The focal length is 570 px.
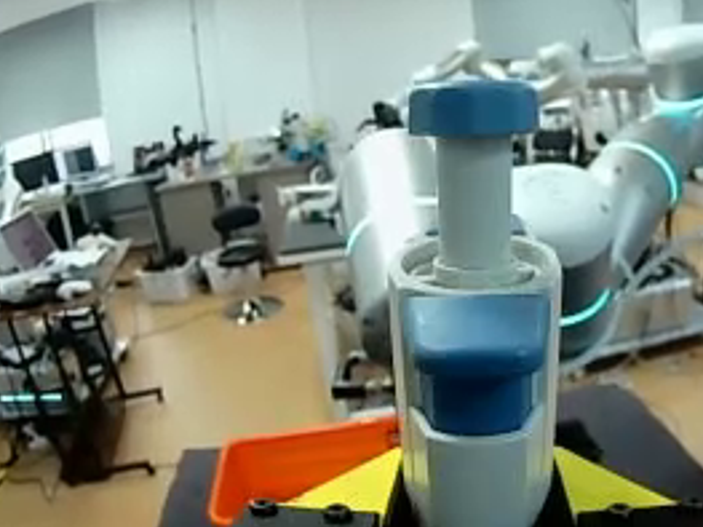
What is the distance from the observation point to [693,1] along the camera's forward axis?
487.2 cm

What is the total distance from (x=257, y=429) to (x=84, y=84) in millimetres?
4477

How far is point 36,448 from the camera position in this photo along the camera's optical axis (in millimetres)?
2228

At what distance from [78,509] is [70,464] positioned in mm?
224

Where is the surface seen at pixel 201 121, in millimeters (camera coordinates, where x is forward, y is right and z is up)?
(5293, -1495, 1340)

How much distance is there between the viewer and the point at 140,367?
9.580 ft

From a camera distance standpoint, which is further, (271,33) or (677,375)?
(271,33)

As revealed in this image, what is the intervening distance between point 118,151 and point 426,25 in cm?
325.8

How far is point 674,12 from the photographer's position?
16.290 ft

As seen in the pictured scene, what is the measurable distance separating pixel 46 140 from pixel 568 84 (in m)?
5.41

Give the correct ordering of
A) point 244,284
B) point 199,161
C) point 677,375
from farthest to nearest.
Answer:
point 199,161 → point 244,284 → point 677,375

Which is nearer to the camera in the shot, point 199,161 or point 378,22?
point 199,161

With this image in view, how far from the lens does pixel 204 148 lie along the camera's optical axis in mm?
4635

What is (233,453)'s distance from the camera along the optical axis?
2.200 ft

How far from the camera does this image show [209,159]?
4.62m

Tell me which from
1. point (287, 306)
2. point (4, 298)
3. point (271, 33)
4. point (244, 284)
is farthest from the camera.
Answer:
point (271, 33)

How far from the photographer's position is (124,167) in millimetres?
5366

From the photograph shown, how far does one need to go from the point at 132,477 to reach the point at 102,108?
4308mm

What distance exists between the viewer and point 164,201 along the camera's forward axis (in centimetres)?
399.8

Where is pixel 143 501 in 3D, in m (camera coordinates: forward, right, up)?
(1.845, -0.791, -0.848)

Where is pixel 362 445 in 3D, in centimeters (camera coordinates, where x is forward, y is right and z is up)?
(68.4, 0.7, -22.5)

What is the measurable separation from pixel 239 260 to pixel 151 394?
3.420 feet
